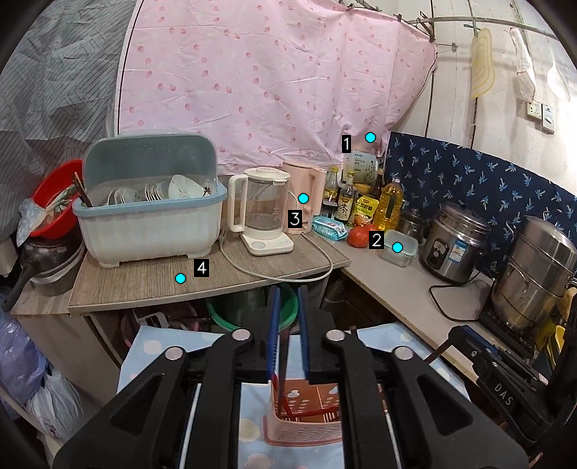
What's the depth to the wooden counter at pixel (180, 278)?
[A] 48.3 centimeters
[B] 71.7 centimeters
A
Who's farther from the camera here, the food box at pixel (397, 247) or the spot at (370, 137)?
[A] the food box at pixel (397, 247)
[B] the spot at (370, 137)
B
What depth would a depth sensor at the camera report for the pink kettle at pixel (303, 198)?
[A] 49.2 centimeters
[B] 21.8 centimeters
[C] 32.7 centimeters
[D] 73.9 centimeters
D
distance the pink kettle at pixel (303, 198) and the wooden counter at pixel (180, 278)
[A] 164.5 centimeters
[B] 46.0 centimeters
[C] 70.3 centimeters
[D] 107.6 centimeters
B
